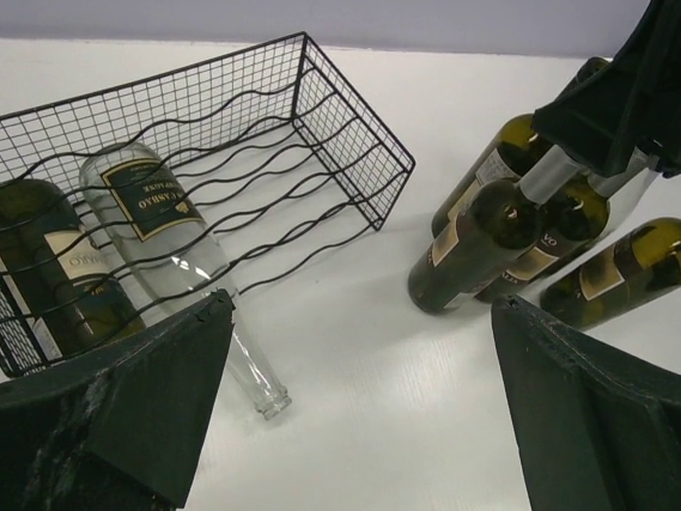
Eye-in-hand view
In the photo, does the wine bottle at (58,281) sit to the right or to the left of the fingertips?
left

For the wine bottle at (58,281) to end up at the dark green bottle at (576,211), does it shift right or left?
right

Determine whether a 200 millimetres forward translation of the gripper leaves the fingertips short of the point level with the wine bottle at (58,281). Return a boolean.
False

